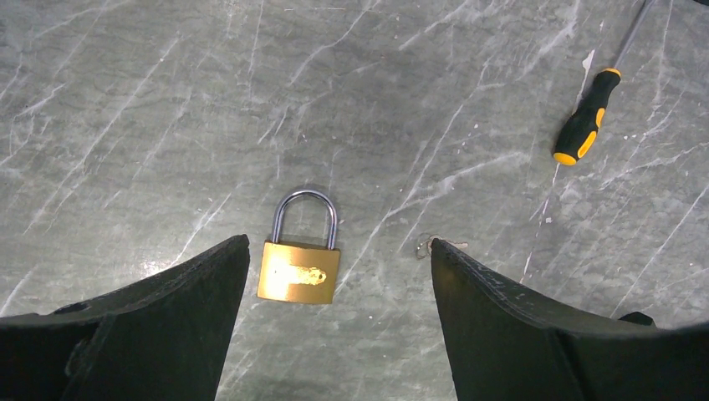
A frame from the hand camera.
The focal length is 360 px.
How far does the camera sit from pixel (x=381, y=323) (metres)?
0.351
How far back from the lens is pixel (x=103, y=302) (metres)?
0.082
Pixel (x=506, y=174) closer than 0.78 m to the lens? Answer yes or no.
yes
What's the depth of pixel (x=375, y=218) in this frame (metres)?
0.337
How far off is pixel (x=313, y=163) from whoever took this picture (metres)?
0.320
